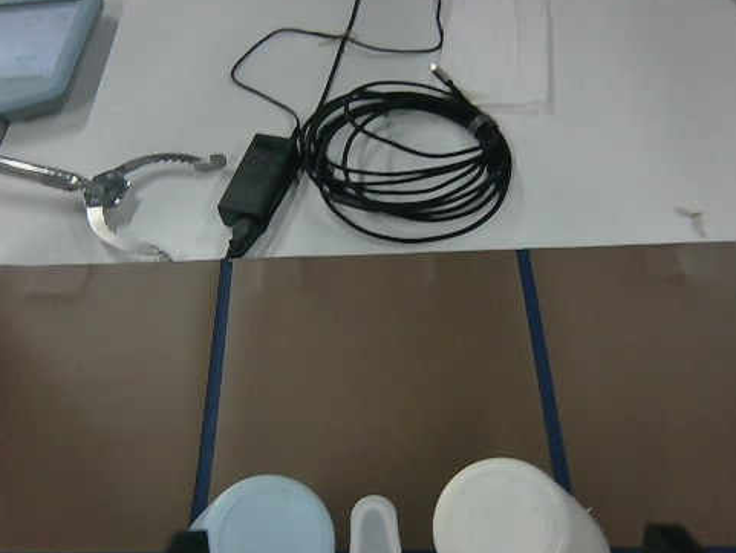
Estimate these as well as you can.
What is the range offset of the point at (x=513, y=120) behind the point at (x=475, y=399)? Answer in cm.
Approx. 26.2 centimetres.
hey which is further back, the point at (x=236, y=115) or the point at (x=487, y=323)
The point at (x=236, y=115).
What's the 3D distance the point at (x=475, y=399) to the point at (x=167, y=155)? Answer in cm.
Approx. 43.4 centimetres.
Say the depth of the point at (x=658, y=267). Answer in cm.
Approx. 54.8 centimetres.
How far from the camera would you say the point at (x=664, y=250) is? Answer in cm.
Approx. 55.7 centimetres.
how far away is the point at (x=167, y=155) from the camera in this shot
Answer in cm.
Approx. 74.6 centimetres.
